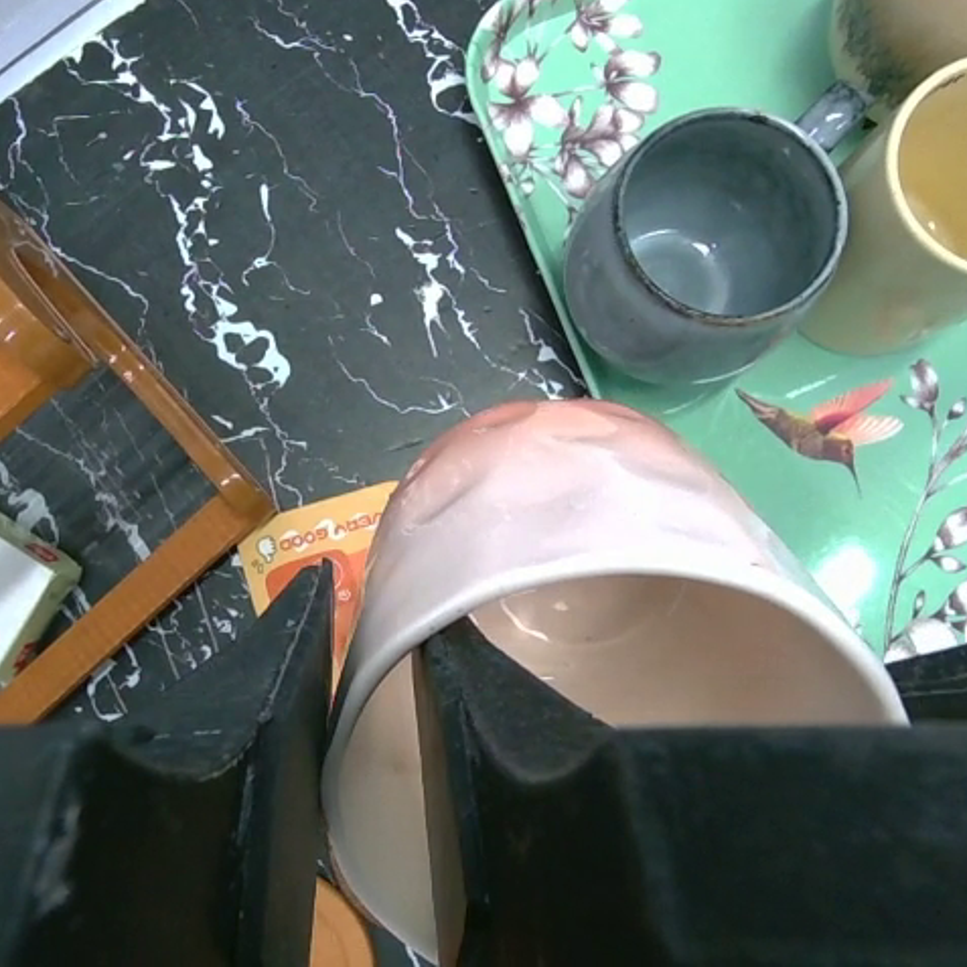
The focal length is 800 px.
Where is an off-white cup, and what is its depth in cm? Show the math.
Location: (945, 185)
Opposite edges: (923, 82), (923, 337)
Apparent span = 337 − 82 = 255 px
Actual span ≈ 9.7 cm
Distance from the camera = focal length × actual span ÷ apparent span = 800 × 9.7 ÷ 255 = 30.4 cm
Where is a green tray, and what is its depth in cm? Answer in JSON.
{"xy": [927, 552], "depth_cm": 34.3}
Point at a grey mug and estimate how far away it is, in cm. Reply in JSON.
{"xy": [706, 242], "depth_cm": 35.0}
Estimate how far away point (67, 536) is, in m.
0.367
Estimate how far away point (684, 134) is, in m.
0.285
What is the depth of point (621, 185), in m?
0.276
